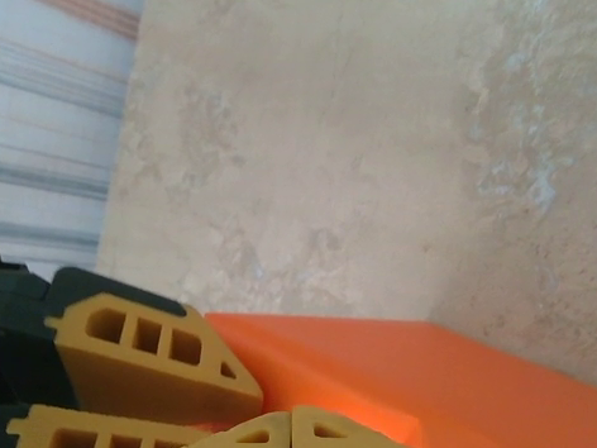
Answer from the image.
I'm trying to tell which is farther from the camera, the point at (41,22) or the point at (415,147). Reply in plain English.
Of the point at (41,22) and the point at (415,147), the one sitting further away is the point at (41,22).
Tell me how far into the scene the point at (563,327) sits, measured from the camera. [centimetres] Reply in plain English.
The point at (563,327) appears at a camera distance of 23.1 centimetres.
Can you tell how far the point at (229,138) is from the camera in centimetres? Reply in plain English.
From where the picture was taken, the point at (229,138) is about 45.6 centimetres away.
